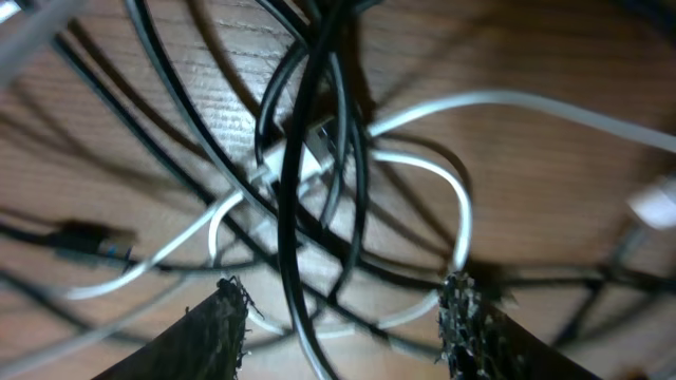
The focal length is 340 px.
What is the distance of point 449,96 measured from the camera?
0.353 ft

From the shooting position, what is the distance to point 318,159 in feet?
0.380

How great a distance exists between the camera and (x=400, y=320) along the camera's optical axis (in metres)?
0.184

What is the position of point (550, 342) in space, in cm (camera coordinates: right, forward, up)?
(12.0, 18.9, -8.6)

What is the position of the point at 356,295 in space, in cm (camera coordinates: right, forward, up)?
(1.1, 17.3, -5.4)

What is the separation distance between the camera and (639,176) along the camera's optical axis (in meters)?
0.121

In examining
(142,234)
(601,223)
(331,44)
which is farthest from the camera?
(142,234)

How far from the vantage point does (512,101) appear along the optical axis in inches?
4.23

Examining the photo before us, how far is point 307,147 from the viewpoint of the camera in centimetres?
11.1

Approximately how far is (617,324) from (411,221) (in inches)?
5.20

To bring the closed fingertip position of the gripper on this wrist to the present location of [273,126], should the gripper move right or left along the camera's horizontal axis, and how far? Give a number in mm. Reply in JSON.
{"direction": "left", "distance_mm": 21}

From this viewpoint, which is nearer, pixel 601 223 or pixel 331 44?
pixel 331 44

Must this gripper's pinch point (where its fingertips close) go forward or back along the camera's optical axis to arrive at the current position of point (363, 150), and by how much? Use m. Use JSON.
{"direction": "forward", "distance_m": 0.022}

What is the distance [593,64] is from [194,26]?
11.7cm

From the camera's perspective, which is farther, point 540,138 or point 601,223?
point 601,223

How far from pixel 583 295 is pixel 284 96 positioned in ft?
0.543

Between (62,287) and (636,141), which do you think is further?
(62,287)

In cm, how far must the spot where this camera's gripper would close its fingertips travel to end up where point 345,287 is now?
7.7

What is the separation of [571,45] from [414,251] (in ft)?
0.307

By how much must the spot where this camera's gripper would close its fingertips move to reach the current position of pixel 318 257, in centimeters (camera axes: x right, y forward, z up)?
(-0.7, 6.2, 0.4)

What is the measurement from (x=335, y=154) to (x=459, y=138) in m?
0.043

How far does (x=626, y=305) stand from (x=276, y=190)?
17.7 cm

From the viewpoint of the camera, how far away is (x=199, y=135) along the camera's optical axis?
118 millimetres

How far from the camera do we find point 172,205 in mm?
143

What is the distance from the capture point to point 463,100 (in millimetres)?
107

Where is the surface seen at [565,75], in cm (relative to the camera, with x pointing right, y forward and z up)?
(6.9, 10.2, 3.4)

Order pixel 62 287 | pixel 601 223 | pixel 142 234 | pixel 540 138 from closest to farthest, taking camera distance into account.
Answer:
pixel 540 138
pixel 601 223
pixel 142 234
pixel 62 287
